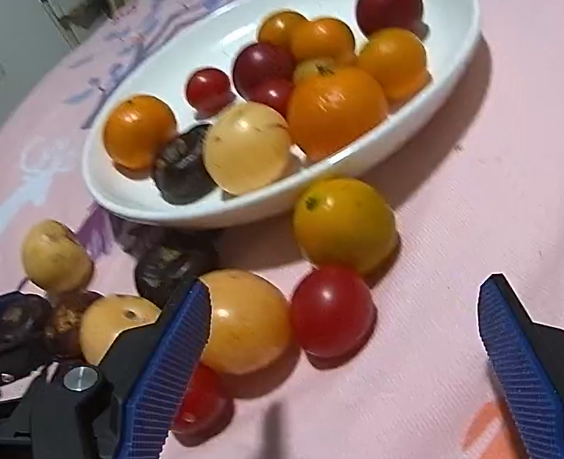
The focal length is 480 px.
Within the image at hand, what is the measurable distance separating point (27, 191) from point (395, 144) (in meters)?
0.328

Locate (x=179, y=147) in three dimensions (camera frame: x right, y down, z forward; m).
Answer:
(-0.055, -0.042, 0.250)

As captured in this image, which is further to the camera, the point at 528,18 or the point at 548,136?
the point at 528,18

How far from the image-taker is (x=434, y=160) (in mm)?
203

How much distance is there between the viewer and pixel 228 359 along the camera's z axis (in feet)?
0.510

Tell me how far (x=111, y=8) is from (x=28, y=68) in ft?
1.292

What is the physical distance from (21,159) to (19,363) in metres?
0.287

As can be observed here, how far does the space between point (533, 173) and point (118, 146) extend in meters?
0.222

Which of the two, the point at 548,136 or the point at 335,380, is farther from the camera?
the point at 548,136

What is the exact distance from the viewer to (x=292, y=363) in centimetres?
17.2

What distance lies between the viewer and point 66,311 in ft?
0.715

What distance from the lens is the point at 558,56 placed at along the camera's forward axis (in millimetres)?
211

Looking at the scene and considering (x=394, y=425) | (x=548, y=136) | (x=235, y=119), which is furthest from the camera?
(x=235, y=119)

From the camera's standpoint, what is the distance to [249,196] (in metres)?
0.185

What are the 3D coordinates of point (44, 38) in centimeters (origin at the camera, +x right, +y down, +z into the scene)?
(-83.8, -61.1, 141.1)

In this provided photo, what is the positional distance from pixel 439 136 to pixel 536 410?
158mm

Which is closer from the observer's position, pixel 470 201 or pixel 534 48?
pixel 470 201

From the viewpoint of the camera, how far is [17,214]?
1.173 ft

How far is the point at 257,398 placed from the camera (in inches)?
6.62

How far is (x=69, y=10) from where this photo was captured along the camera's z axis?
1474 millimetres

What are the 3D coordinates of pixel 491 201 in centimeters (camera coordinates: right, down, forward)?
(8.1, -1.0, 17.5)

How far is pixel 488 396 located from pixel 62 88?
58.1cm

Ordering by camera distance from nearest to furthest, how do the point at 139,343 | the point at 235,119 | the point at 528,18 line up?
the point at 139,343 < the point at 235,119 < the point at 528,18
